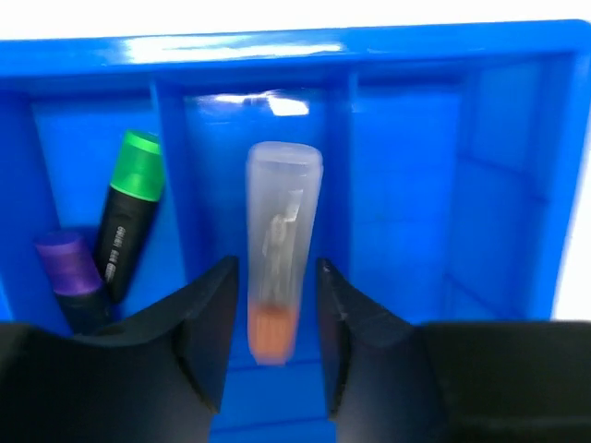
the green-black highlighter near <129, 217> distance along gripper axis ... 4.8 cm
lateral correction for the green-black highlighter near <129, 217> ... left: 8.3 cm
